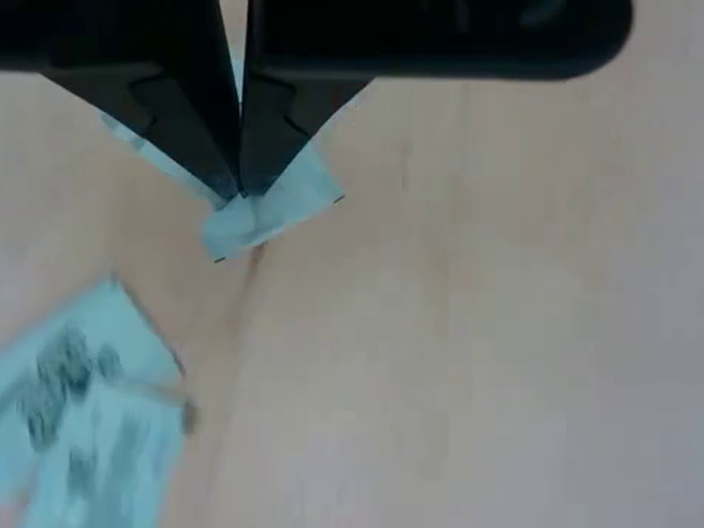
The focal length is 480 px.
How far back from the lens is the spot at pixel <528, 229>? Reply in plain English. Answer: Looks like 150 mm.
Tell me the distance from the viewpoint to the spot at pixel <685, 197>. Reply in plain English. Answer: Depth: 155 mm.
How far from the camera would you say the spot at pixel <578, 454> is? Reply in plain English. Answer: Around 143 mm.
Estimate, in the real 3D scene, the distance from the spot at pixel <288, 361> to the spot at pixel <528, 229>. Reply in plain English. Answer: It comes to 83 mm.
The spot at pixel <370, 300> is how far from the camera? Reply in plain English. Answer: Depth: 142 mm.
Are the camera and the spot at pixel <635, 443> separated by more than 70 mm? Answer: Yes
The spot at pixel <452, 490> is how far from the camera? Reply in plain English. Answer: Somewhere near 138 mm.
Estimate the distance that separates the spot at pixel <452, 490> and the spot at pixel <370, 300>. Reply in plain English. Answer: roughly 59 mm
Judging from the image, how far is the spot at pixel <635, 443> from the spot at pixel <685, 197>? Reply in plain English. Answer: Best guess: 76 mm.
